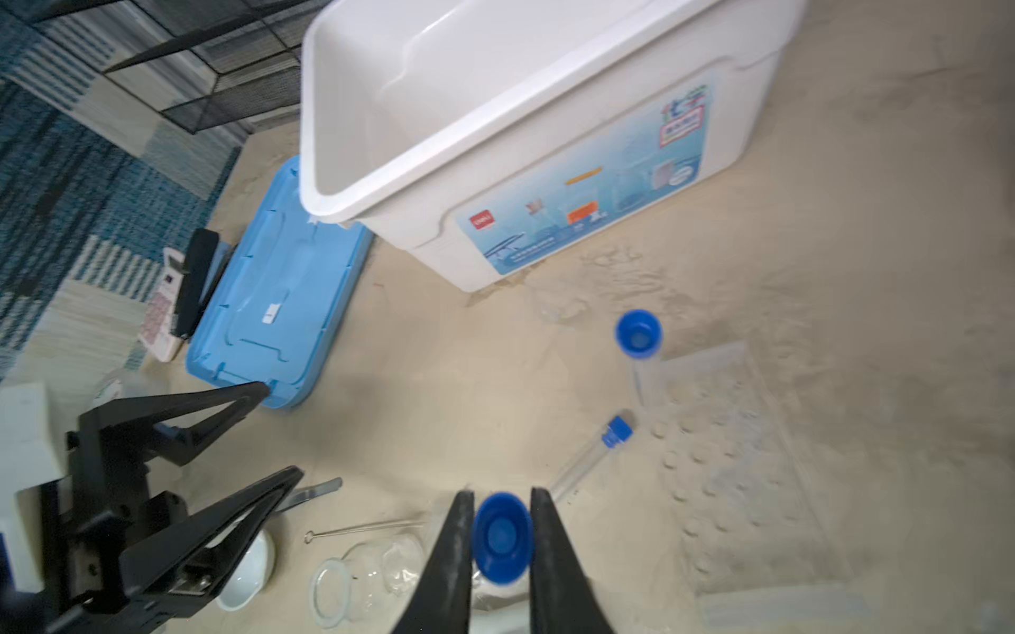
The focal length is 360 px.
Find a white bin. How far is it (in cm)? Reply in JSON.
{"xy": [502, 122], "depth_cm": 18.2}
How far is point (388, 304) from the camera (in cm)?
39.9
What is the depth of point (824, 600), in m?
0.198
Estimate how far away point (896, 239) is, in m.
0.244
